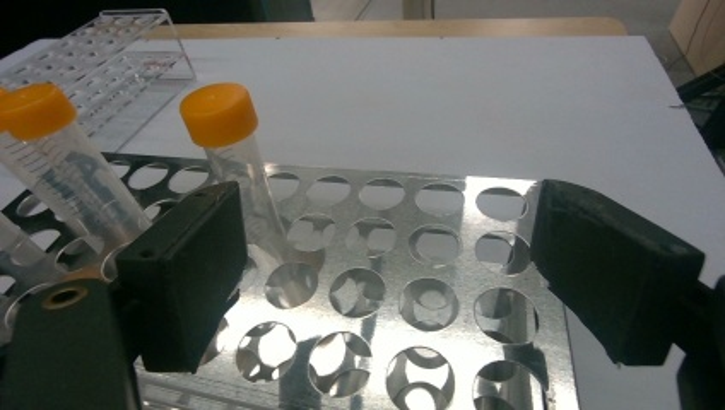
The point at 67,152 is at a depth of 14 cm.
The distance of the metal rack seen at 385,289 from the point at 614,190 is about 19 cm.
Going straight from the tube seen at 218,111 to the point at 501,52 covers 35 cm.
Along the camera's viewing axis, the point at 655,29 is 170 cm out.
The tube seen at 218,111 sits 11 cm from the camera.
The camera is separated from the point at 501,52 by 38 cm.
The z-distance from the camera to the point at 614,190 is 23 cm.
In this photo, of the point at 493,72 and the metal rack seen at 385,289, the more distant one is the point at 493,72.
